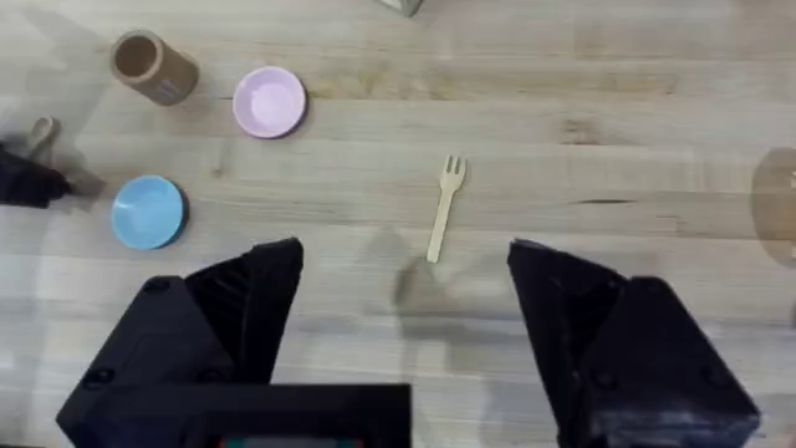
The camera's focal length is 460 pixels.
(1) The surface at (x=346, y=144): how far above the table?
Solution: approximately 0.0 cm
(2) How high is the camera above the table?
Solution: approximately 46.2 cm
